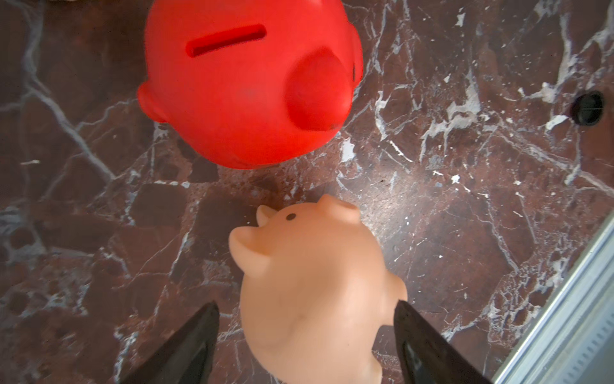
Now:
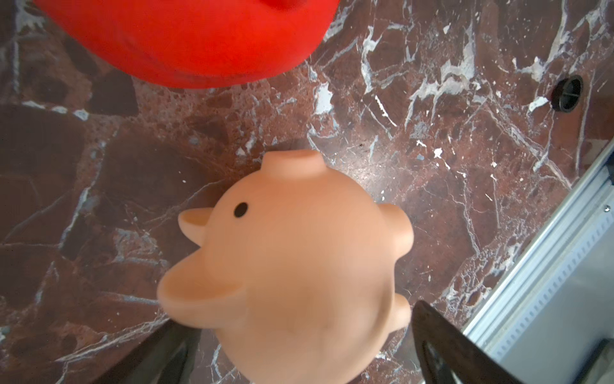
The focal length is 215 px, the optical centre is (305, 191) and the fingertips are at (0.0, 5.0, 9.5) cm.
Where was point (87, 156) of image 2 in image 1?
[187, 211]
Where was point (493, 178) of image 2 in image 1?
[519, 195]
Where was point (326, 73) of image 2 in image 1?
[348, 131]
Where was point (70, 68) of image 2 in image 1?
[180, 156]
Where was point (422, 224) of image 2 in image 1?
[449, 244]
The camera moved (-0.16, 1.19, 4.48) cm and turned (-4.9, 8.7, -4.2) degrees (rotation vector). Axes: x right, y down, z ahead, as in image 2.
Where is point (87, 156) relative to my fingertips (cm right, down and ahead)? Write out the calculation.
In image 1: (187, 211)
Lens distortion: small
Corrected for the turn = (187, 211) rotated by (4.9, -8.7, 4.2) degrees = (140, 183)
Shift in x = 140 - 87 = 53 px
Pixels from centre = 140 - 305 = -165 px
Depth = (focal length × move right - pixels from centre × move ahead) / shift = (215 × (-0.16) - (-165) × 4.48) / 53 = (-34.4 - (-739.2)) / 53 = 704.8 / 53 = 13.3 cm
Right of the camera ≈ -13.6 cm
Down from the camera ≈ -2.0 cm
Offset = (right, down, depth) - fingertips = (-13.6, -2.0, 13.3) - (0.0, 5.0, 9.5) = (-13.6, -7.0, 3.8) cm
Between the fingers? no
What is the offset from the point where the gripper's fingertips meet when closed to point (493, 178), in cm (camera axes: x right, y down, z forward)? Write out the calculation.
In image 1: (519, 195)
Lens distortion: small
Corrected for the turn = (519, 195) rotated by (4.9, -8.7, 4.2) degrees = (462, 190)
Shift in x = 462 - 493 = -31 px
Pixels from centre = 462 - 305 = 157 px
Depth = (focal length × move right - pixels from centre × move ahead) / shift = (215 × (-0.16) - 157 × 4.48) / (-31) = (-34.4 - 703.36) / (-31) = -737.76 / (-31) = 23.8 cm
Right of the camera = (x - centre x) × depth / focal length = (493 - 305) × 23.8 / 215 = 20.8 cm
Down from the camera = (y - centre y) × depth / focal length = (178 - 191) × 23.8 / 215 = -1.4 cm
Offset = (right, down, depth) - fingertips = (20.8, -1.4, 23.8) - (0.0, 5.0, 9.5) = (20.8, -6.4, 14.3) cm
Between the fingers? no
